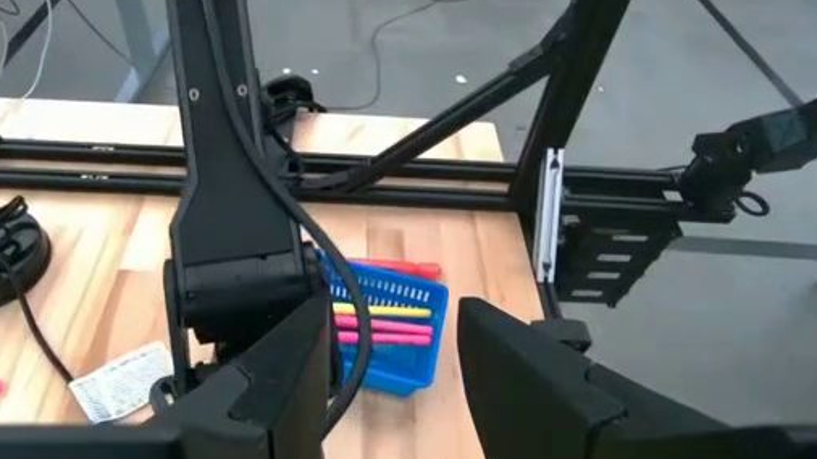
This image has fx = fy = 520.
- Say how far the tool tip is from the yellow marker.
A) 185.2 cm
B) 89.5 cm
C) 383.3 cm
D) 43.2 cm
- D) 43.2 cm
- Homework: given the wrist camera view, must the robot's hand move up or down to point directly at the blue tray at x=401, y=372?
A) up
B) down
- B) down
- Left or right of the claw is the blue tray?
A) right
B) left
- A) right
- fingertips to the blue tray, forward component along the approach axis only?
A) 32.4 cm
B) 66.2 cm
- A) 32.4 cm
